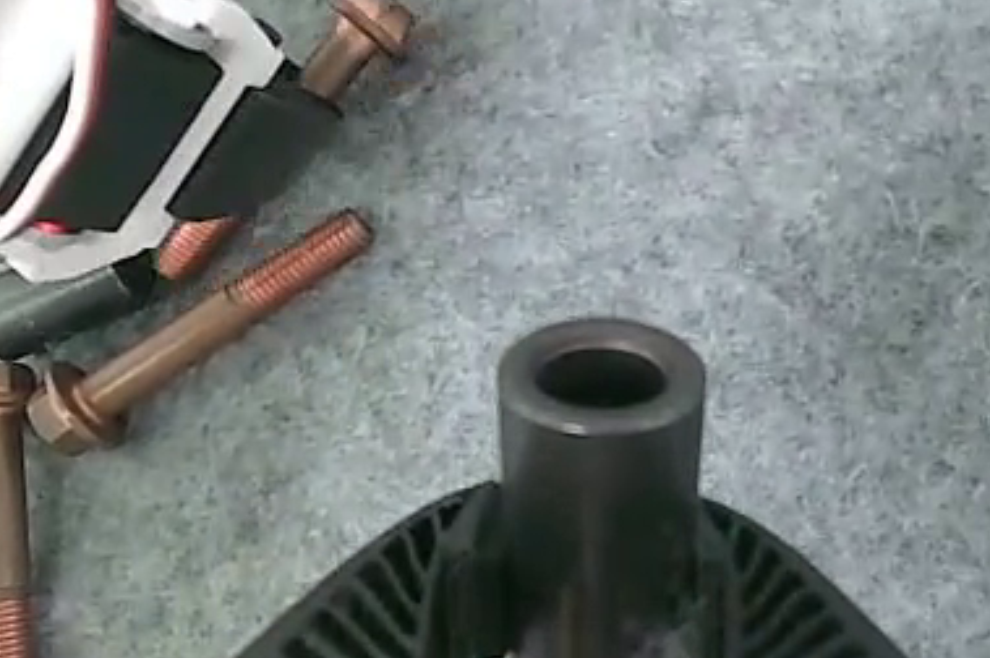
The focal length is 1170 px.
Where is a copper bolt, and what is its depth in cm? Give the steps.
Position in the image: (79, 411)
Opposite edges: (37, 430), (341, 267)
Span in the image = √((341 − 37)² + (430 − 267)²) = 345 px
True span ≈ 6.6 cm
Depth = focal length × true span ÷ span in the image = 1170 × 6.6 ÷ 345 = 22.4 cm
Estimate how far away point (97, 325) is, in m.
0.245
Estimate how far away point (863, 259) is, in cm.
22.2
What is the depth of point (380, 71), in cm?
25.4
